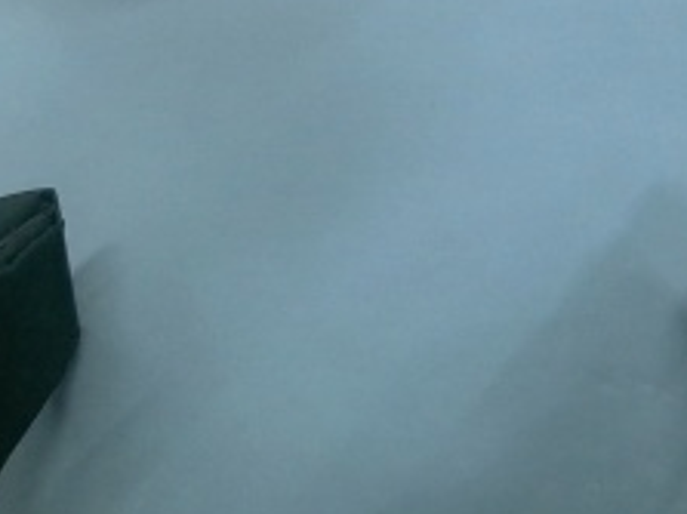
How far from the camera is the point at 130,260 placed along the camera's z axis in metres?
0.101

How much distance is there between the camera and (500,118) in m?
0.112

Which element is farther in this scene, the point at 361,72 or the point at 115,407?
the point at 361,72

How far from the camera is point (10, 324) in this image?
0.239ft

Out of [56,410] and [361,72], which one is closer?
[56,410]

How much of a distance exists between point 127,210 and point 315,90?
0.121ft

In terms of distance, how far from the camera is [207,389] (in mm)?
94

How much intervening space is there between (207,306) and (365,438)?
0.030 m

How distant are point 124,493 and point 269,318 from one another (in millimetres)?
30

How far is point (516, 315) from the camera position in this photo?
0.100 meters

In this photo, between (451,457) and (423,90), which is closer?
(451,457)

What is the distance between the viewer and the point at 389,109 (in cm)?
11.3

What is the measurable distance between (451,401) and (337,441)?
0.66 inches

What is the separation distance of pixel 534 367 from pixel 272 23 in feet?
0.243

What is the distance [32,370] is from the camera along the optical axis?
7.8cm

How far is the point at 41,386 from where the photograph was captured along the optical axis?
0.266 feet

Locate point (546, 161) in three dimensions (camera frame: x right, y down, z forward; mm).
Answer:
(34, -16, 110)

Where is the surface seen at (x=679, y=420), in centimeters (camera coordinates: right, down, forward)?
(4.7, 2.3, 9.4)

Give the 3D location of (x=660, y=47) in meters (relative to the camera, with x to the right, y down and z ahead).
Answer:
(0.058, -0.038, 0.119)

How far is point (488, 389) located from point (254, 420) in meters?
0.033

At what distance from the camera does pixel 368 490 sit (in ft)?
0.295
